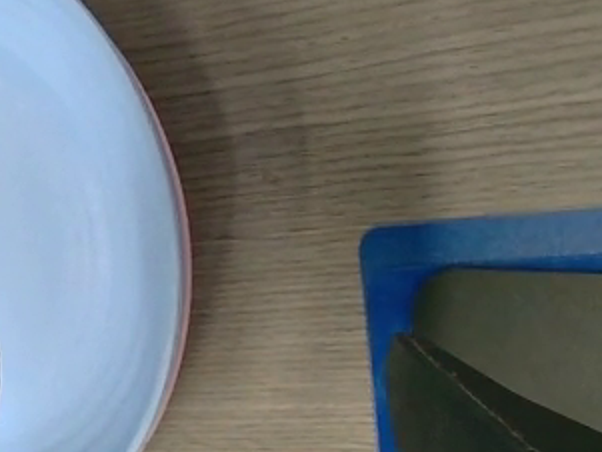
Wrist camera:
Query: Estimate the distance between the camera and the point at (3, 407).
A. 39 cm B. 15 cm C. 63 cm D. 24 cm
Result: D. 24 cm
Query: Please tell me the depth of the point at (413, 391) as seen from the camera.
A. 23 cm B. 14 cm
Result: B. 14 cm
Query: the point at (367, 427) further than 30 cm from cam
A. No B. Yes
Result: A. No
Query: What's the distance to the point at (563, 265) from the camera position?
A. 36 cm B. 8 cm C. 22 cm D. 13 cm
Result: C. 22 cm
